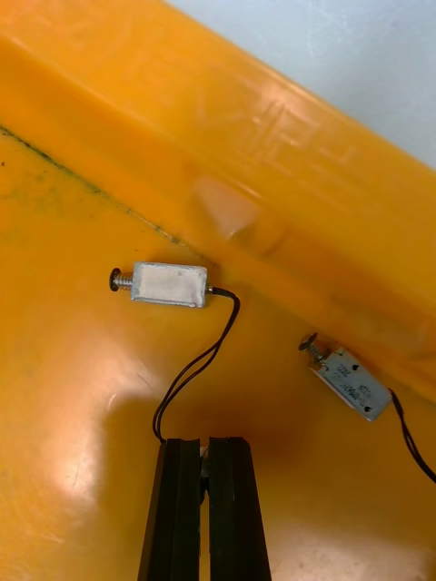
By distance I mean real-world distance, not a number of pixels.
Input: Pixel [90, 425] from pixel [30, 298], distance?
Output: 0.04 metres
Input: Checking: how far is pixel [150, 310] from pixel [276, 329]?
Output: 0.04 metres
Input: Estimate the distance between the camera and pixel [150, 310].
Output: 0.11 metres
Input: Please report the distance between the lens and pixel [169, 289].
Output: 0.10 metres
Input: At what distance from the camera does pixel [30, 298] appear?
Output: 0.11 metres
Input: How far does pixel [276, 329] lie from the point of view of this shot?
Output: 0.11 metres
